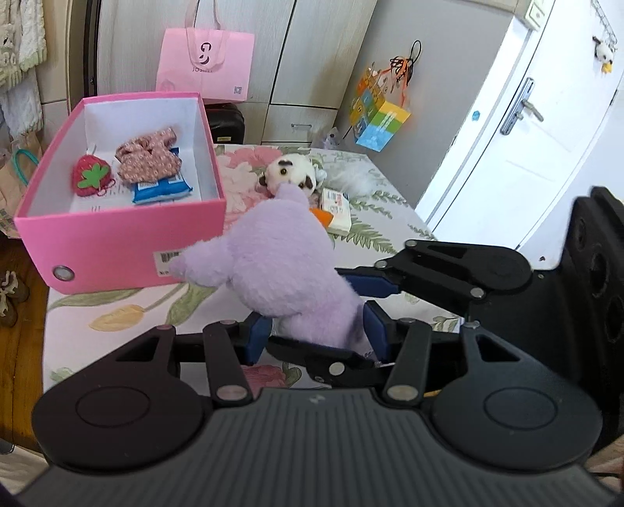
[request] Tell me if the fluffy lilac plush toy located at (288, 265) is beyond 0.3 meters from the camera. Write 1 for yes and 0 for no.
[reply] 0
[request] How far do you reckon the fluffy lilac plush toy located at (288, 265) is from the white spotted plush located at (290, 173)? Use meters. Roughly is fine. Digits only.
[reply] 0.27
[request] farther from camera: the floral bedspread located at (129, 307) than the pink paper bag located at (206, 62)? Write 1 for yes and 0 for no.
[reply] 0
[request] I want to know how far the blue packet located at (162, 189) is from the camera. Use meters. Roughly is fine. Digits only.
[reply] 0.35
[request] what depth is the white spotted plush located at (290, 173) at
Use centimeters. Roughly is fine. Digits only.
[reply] 39
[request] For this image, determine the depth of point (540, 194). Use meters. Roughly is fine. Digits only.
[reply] 1.07
